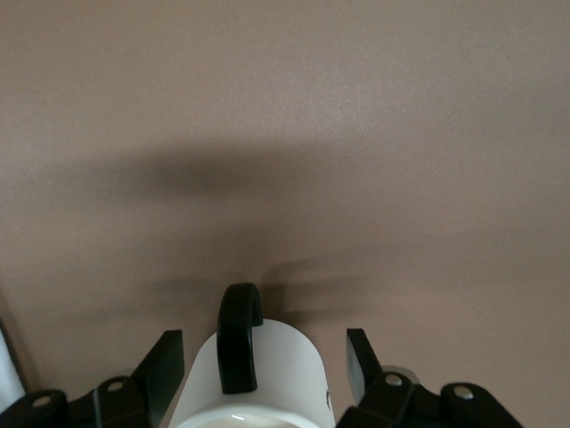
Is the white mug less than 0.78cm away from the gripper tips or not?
no
